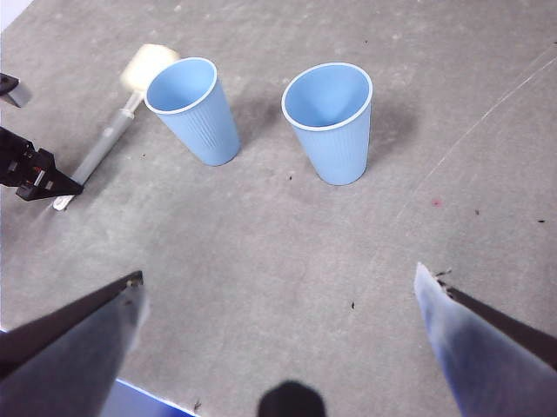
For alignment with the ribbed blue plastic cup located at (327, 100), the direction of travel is right.
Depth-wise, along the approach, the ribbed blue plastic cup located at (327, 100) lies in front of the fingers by 30 cm.
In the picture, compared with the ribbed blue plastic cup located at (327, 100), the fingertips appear lower.
